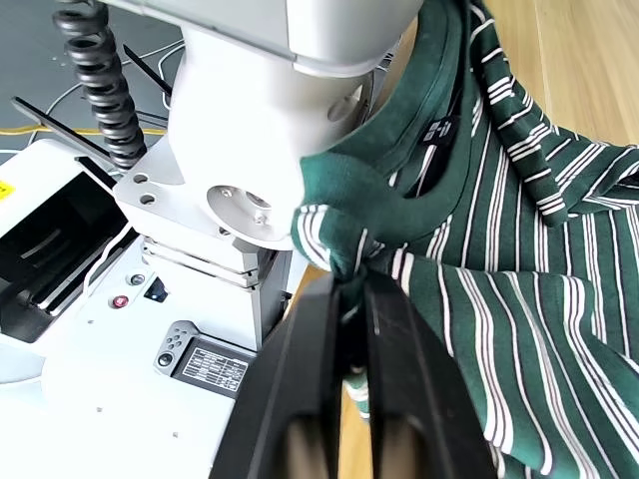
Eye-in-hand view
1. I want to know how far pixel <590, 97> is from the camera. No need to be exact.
300 millimetres from the camera.
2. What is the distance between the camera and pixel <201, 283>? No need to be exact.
Maybe 289 millimetres.
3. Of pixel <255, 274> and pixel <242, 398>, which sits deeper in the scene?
Pixel <255, 274> is further away.
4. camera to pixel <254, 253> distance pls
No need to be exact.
The depth is 230 millimetres.
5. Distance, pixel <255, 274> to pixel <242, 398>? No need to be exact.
200 millimetres or so.
